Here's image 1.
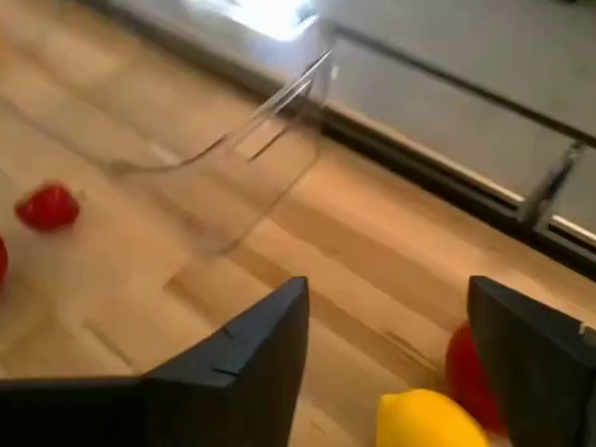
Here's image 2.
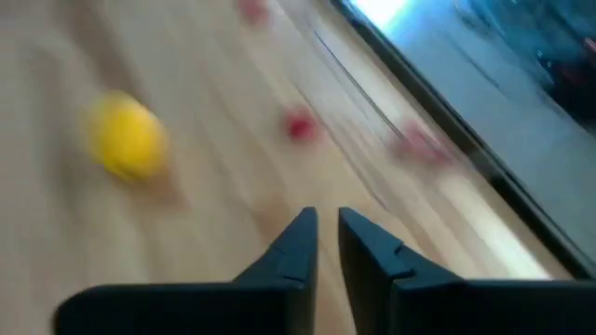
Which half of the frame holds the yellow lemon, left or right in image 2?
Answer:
left
